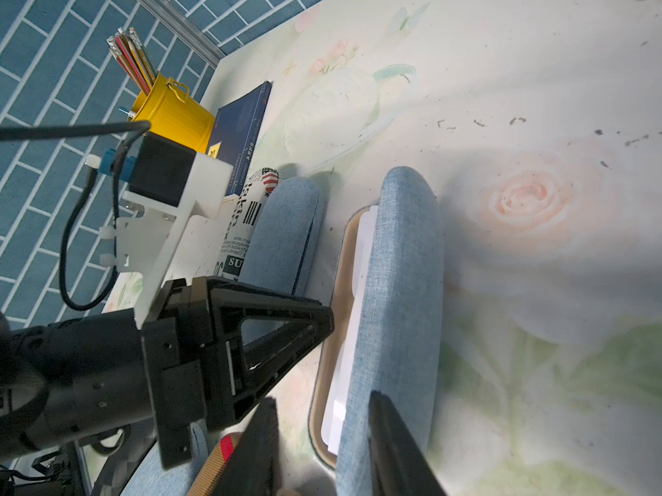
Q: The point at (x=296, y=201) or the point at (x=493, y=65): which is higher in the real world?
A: point at (x=296, y=201)
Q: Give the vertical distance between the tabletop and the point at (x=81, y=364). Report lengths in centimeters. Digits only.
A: 14.7
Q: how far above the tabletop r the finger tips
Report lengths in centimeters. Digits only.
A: 11.3
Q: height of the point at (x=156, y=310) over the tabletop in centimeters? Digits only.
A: 13.3
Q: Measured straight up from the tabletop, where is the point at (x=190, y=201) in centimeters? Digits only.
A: 13.6
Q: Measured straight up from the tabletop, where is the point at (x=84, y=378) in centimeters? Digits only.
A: 14.4
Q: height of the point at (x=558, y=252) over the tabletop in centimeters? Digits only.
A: 0.0
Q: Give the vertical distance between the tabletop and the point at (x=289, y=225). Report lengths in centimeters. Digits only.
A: 3.7
